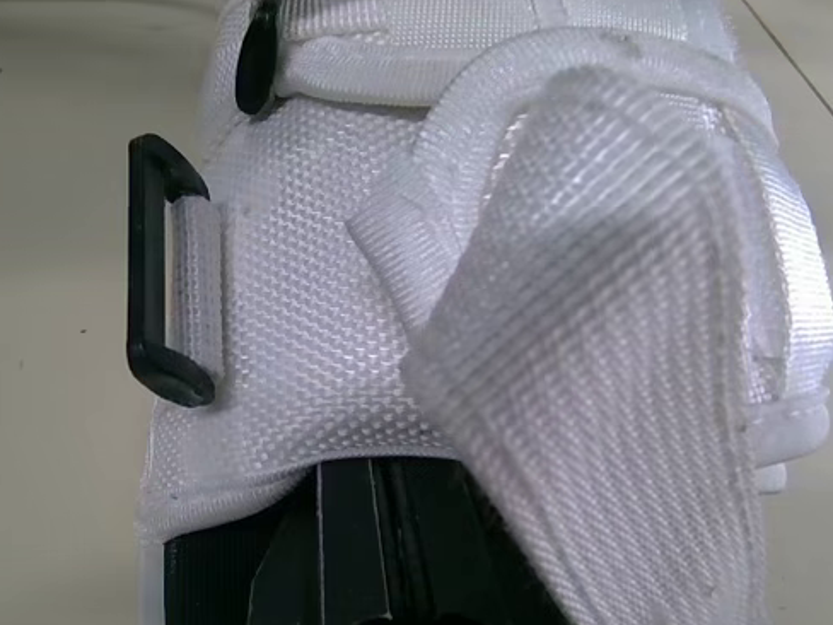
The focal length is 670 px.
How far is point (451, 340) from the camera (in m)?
0.061
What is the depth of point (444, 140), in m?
0.081
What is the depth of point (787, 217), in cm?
9.5
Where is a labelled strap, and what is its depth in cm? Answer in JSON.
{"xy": [576, 359], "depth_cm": 5.8}
